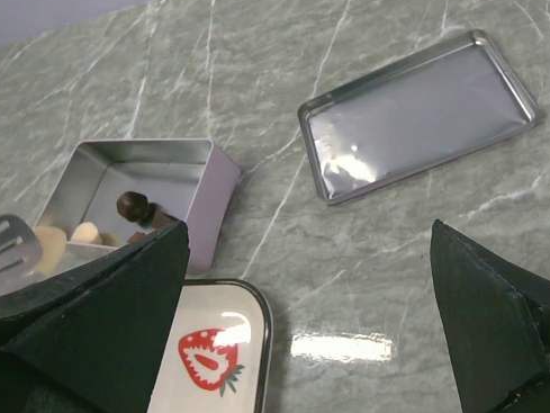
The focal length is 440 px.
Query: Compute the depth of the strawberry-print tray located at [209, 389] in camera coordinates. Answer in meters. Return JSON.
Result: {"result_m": 0.341}
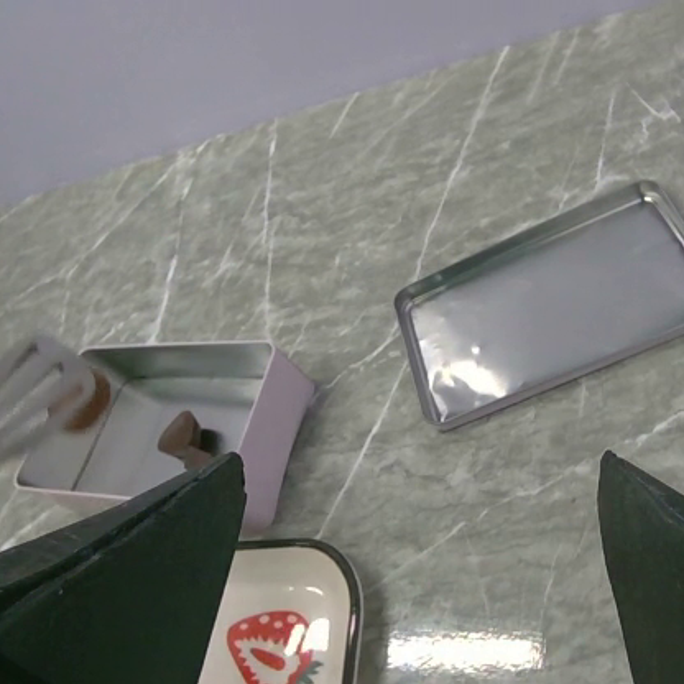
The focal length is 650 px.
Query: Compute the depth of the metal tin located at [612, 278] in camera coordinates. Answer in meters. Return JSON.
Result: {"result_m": 0.408}
